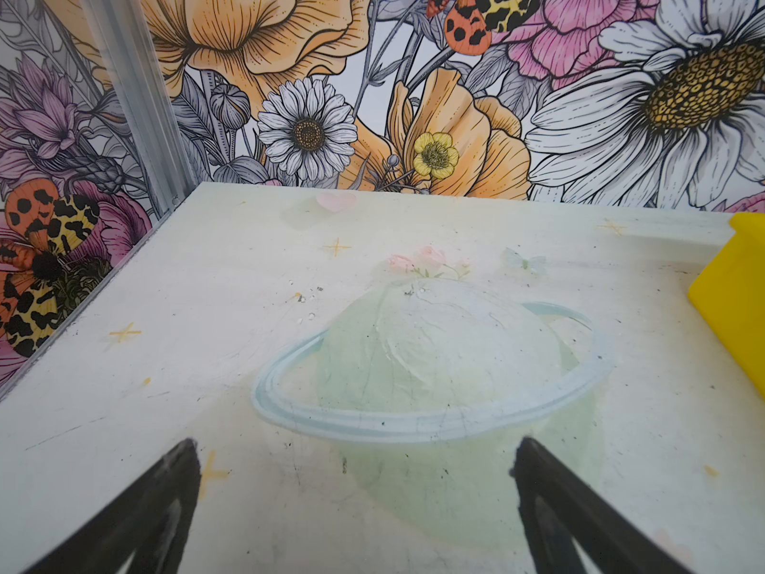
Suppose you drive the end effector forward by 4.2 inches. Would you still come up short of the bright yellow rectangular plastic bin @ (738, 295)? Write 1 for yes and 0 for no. 1
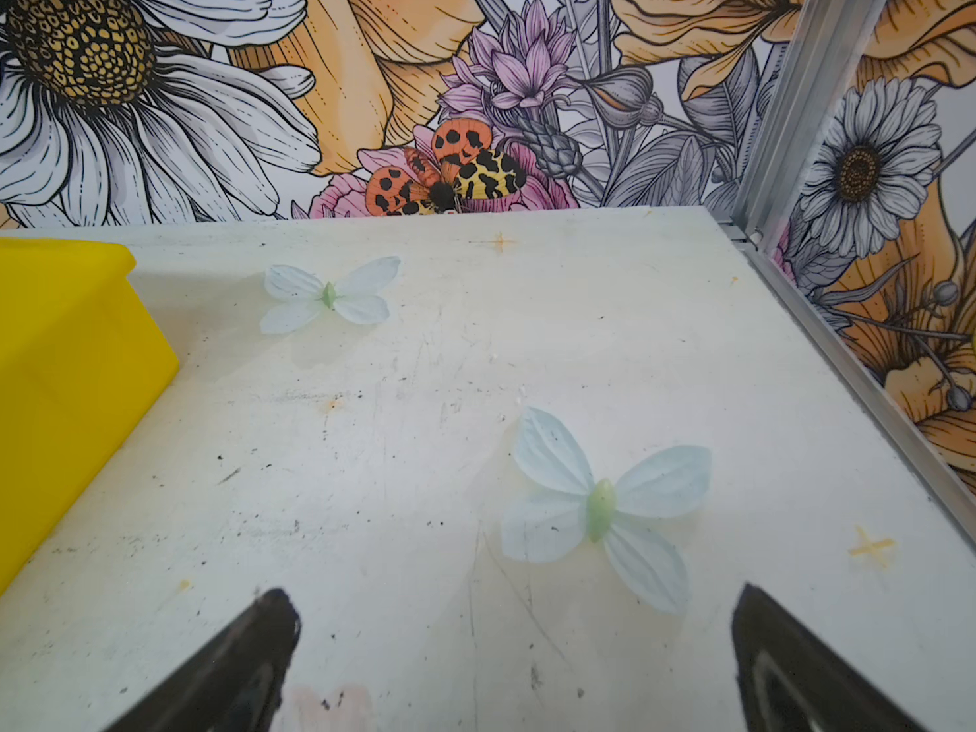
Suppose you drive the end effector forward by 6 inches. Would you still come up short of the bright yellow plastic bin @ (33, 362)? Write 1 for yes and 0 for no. 0
